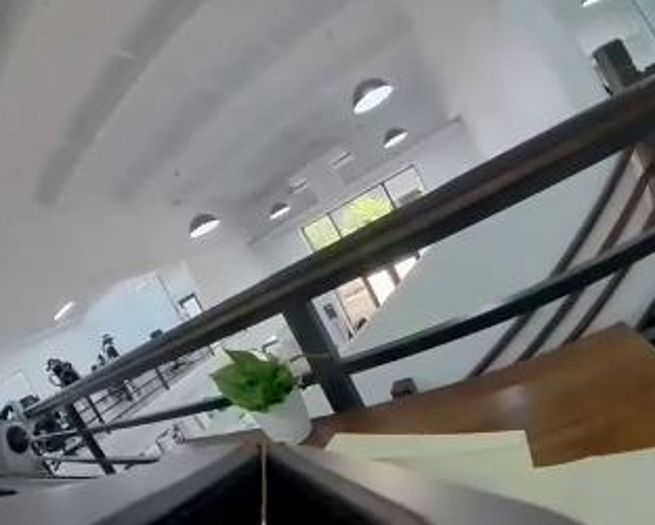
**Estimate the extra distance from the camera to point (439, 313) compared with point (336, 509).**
about 198 centimetres

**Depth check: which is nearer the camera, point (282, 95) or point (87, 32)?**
point (87, 32)

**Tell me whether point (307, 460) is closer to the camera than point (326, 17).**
yes

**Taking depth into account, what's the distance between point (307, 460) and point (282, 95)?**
about 491 centimetres

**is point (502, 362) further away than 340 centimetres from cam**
no

